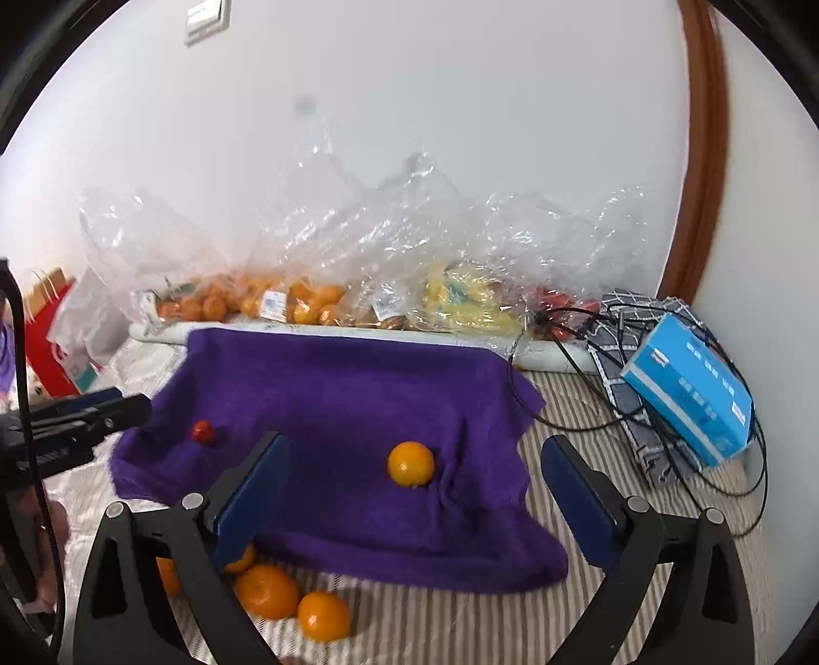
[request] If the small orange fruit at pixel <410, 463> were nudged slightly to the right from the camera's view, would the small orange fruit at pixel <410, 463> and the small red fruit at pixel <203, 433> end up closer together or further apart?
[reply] further apart
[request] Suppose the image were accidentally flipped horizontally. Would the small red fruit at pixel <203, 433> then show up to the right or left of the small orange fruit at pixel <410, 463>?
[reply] right
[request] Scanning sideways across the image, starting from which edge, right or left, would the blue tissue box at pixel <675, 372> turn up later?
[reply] left
